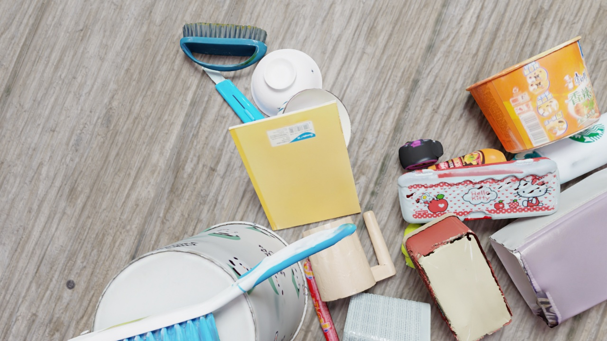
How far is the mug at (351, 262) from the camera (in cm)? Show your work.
Opposite edges: (312, 269), (386, 244)
Physical span: about 11.6 cm
Span in pixels = sqrt((386 - 312)^2 + (269 - 244)^2) = 78 px
Focal length: about 440 px
Distance from the camera = focal length * physical span / span in pixels = 440 * 11.6 / 78 = 65.4 cm
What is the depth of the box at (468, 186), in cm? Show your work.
Opposite edges: (399, 201), (559, 184)
Physical span: about 21.8 cm
Span in pixels = sqrt((559 - 399)^2 + (201 - 184)^2) = 161 px
Distance from the camera = focal length * physical span / span in pixels = 440 * 21.8 / 161 = 59.6 cm
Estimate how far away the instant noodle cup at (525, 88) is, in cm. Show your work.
Opposite edges: (466, 89), (580, 38)
Physical span: about 17.2 cm
Span in pixels = sqrt((580 - 466)^2 + (89 - 38)^2) = 125 px
Distance from the camera = focal length * physical span / span in pixels = 440 * 17.2 / 125 = 60.5 cm
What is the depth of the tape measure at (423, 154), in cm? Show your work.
Opposite edges: (398, 157), (443, 150)
Physical span: about 6.7 cm
Span in pixels = sqrt((443 - 398)^2 + (157 - 150)^2) = 46 px
Distance from the camera = focal length * physical span / span in pixels = 440 * 6.7 / 46 = 64.1 cm
